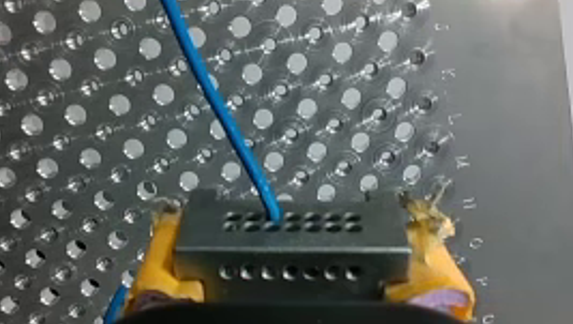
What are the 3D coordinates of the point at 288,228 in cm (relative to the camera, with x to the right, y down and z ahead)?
(0.0, 1.3, 12.2)

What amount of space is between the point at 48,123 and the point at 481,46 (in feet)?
0.64

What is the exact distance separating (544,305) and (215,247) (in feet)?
0.79

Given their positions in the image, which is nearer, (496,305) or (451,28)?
(451,28)

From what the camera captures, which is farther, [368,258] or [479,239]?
[479,239]

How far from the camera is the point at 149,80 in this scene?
0.28 meters

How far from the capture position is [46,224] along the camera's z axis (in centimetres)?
30.1

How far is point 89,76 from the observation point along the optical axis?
11.21 inches

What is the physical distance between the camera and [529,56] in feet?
0.93

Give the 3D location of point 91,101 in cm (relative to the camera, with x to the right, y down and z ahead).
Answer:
(-8.6, -2.6, 28.7)

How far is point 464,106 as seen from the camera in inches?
11.29

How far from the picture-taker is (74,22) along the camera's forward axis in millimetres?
280

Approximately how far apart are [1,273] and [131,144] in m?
0.09

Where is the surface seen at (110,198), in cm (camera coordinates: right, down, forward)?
(-8.2, 1.7, 29.9)

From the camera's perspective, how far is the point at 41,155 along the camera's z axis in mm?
293

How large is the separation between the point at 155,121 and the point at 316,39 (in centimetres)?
8.0

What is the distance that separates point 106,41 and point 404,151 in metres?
0.14

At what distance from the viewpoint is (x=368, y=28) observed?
0.28 meters

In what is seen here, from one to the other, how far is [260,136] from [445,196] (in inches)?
3.53

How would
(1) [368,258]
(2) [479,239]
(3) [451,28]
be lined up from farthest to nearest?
(2) [479,239] → (3) [451,28] → (1) [368,258]

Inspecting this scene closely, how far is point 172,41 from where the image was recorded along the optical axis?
11.07 inches

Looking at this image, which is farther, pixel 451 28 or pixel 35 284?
pixel 35 284

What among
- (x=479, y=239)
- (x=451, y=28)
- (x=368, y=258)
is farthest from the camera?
(x=479, y=239)
